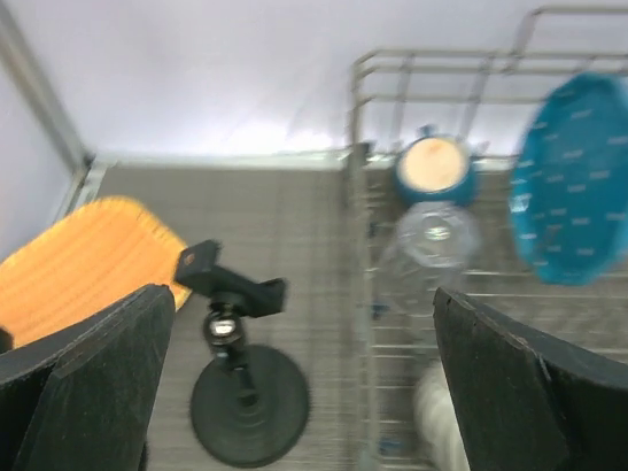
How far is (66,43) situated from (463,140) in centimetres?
49.6

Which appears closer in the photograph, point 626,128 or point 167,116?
point 626,128

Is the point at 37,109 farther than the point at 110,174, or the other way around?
the point at 110,174

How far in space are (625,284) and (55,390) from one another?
0.574 metres

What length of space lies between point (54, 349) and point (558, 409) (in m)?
0.094

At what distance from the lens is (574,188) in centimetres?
42.3

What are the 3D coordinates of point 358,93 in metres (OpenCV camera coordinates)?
(0.047, -0.148, 0.474)

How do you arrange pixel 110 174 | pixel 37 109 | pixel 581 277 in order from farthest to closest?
pixel 110 174, pixel 37 109, pixel 581 277

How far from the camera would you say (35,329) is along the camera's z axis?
0.455 metres

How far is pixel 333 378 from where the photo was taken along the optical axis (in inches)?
17.28

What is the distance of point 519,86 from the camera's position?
52.5 centimetres

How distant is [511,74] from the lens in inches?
20.17

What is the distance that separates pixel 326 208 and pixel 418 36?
22.0cm

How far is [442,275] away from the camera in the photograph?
1.245 feet

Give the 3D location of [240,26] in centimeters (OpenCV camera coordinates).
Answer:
(-7.9, -22.5, 48.6)

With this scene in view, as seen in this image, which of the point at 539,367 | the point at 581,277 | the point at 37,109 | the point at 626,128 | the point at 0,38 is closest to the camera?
the point at 539,367

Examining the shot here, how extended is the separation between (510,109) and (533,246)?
182mm

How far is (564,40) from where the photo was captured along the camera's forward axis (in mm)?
482

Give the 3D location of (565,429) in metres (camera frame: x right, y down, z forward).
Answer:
(0.042, 0.032, 0.074)

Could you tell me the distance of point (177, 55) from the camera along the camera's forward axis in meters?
0.517

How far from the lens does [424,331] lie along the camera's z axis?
0.449m

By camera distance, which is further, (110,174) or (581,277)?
(110,174)

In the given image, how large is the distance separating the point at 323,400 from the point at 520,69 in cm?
41.7
